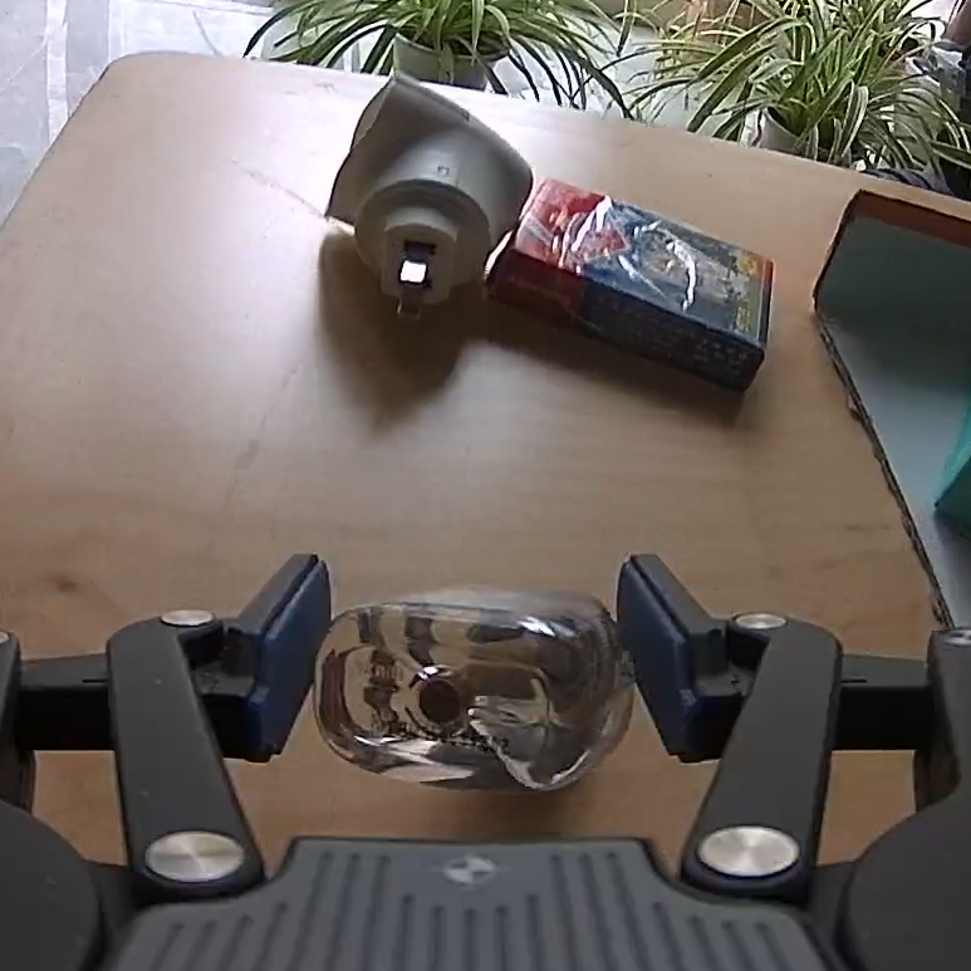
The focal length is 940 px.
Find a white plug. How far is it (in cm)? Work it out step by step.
Position in the image: (427, 187)
Edges: (370, 265), (474, 118)
Span in pixels = sqrt((474 - 370)**2 + (265 - 118)**2) = 180 px
Actual span ~ 5.3 cm
Distance from the camera = focal length * actual span / span in pixels = 940 * 5.3 / 180 = 27.7 cm
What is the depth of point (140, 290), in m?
0.26
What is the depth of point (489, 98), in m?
0.40
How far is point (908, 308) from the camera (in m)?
0.33
